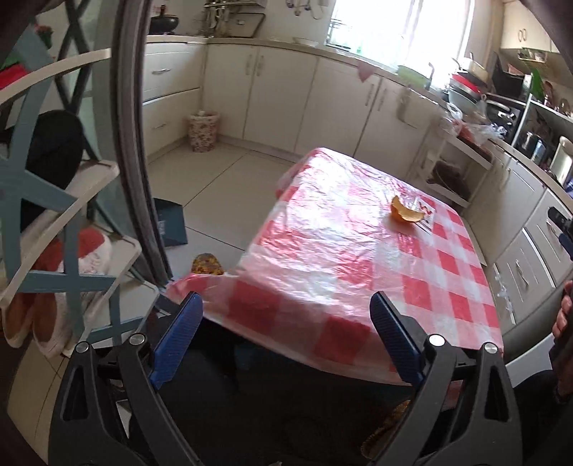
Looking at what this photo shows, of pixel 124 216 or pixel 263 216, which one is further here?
pixel 263 216

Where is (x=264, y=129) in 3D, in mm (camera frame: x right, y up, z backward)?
(-137, 677, -1329)

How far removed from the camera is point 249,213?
99.8cm

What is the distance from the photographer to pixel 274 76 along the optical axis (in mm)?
1076

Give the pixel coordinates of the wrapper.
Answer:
[426,212]

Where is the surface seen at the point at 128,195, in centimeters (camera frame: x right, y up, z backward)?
(-34.8, 8.3, -39.4)

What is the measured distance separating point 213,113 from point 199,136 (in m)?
0.202

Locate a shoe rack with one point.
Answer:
(54, 222)

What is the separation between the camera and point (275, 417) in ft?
1.423

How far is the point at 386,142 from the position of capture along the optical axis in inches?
44.70

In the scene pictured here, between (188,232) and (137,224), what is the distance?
379mm

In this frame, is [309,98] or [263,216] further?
[309,98]

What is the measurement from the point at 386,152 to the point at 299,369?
122.3 cm

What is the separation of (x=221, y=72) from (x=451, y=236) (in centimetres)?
149.3

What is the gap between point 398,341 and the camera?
0.076 m

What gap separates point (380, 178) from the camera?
0.547 m

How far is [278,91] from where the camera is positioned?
1137 millimetres

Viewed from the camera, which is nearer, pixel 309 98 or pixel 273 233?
pixel 273 233

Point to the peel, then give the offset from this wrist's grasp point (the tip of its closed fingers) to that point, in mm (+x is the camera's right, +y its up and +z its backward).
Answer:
(407, 213), offset (257, 76, -283)

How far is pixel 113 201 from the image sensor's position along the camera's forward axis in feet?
1.203
